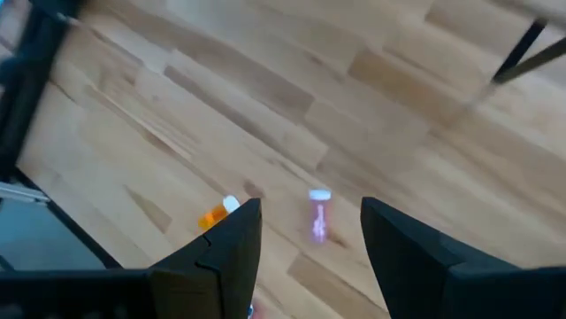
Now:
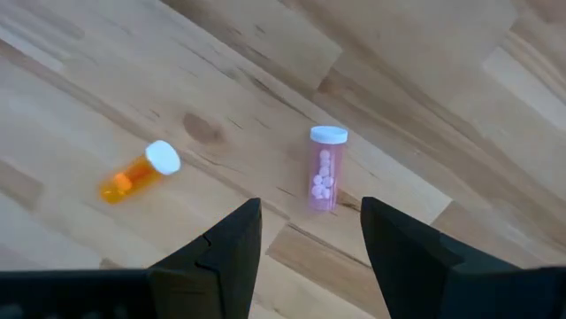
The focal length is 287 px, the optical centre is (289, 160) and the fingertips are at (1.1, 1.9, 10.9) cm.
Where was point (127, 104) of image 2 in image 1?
[217, 176]
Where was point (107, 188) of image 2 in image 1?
[202, 221]
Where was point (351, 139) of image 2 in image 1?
[334, 198]
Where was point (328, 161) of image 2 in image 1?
[322, 211]
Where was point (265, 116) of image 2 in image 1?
[287, 184]
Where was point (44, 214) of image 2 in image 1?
[169, 235]
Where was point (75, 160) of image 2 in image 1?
[188, 205]
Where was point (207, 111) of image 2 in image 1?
[256, 180]
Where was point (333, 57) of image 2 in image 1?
[324, 151]
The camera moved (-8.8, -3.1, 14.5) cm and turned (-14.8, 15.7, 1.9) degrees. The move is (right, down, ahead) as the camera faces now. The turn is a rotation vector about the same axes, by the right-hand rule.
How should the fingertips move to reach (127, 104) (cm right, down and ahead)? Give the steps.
Same point in image 1: (217, 176)
Lens distortion: small
Without the rotation = (217, 176) rotated by (14.8, -15.7, -1.9) degrees = (121, 102)
Disparity in x = 121 − 127 = -6 px, too small to triangulate
Depth by eye ≈ 21.6 cm
Right of the camera = (x − centre x) × depth ÷ focal length = (127 − 289) × 21.6 ÷ 287 = -12.2 cm
Down from the camera = (y − centre y) × depth ÷ focal length = (104 − 160) × 21.6 ÷ 287 = -4.2 cm
From the fingertips = (right, down, depth) − fingertips = (-12.2, -4.2, 21.6) − (1.1, 1.9, 10.9) = (-13.3, -6.1, 10.7) cm
If I closed now, would that point be between the fingertips? no
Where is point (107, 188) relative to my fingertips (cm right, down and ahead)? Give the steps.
Same point in image 1: (202, 221)
Lens distortion: small
Without the rotation = (202, 221) rotated by (14.8, -15.7, -1.9) degrees = (110, 153)
Disparity in y = 153 − 188 = -35 px
Pixels from centre = 153 − 160 = -7 px
Depth = (focal length × move down − pixels from centre × move ahead) ÷ disparity = (287 × (-3.1) − (-7) × 14.5) ÷ (-35) = (-889.7 − (-101.5)) ÷ (-35) = -788.2 ÷ (-35) = 22.5 cm
Right of the camera ≈ -14.5 cm
Down from the camera ≈ 2.2 cm
From the fingertips = (right, down, depth) − fingertips = (-14.5, 2.2, 22.5) − (1.1, 1.9, 10.9) = (-15.6, 0.3, 11.6) cm
If I closed now, would that point be between the fingertips? no
